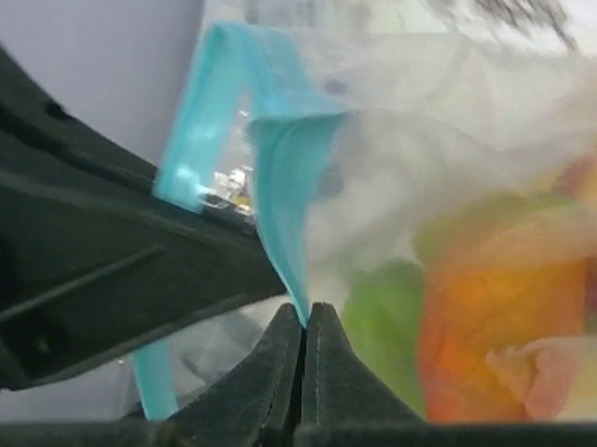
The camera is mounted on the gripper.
depth of pixel <129, 136>
Answer in mm.
=> about 652 millimetres
depth of pixel <542, 23>
Answer in mm.
=> about 346 millimetres
depth of pixel <259, 268>
Answer in mm.
=> about 161 millimetres
